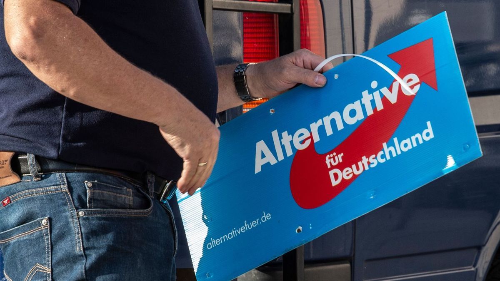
Please give distance of the surface at (165, 233) from the wristwatch @ (243, 83). Give it in centimetres. No need to be exact. -> 32 centimeters
Need depth of the wristwatch from the camera. Give it in centimetres. No need to be exact. -> 139 centimeters
Calculate the distance from the surface at (28, 50) to the surface at (11, 174). Give it in centimetres. No need to be exact. -> 19 centimeters
What's the camera's distance to the surface at (11, 174)? Give it in centimetres. No need to be exact. -> 111 centimeters
